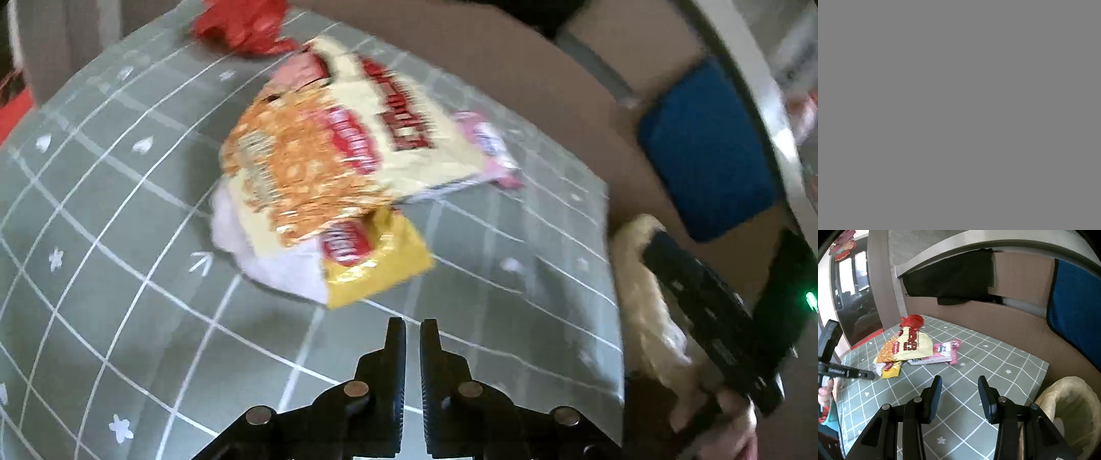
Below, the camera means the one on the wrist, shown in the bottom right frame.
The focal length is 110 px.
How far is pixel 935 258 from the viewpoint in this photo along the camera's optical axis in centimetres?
35.2

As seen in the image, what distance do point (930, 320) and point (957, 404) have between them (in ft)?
1.408

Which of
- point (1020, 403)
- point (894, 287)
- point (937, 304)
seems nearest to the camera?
point (1020, 403)

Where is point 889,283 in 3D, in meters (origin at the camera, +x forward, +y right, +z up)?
(0.643, -0.547, 0.488)

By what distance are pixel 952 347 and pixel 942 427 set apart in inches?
7.26

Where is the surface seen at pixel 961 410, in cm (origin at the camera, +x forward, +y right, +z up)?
(16.9, 0.4, -11.3)

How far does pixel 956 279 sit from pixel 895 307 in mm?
688

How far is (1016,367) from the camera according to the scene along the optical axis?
238 millimetres

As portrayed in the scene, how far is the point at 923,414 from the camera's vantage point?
0.063 m

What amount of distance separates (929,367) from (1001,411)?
0.222 metres

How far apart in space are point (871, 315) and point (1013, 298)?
1495mm

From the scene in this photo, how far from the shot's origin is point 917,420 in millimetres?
53

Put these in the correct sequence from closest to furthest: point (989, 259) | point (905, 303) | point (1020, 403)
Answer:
point (1020, 403)
point (989, 259)
point (905, 303)

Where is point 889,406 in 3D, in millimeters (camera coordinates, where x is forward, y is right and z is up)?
(61, -53, -45)

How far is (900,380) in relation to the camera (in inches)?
8.99

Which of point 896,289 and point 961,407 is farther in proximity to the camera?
point 896,289

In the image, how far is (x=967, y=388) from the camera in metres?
0.207

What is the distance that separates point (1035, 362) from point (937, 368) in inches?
10.18

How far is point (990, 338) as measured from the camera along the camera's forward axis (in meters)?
0.350

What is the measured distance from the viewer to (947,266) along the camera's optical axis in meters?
0.320

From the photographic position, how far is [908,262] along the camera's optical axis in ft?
1.474

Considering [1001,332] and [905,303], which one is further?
[905,303]
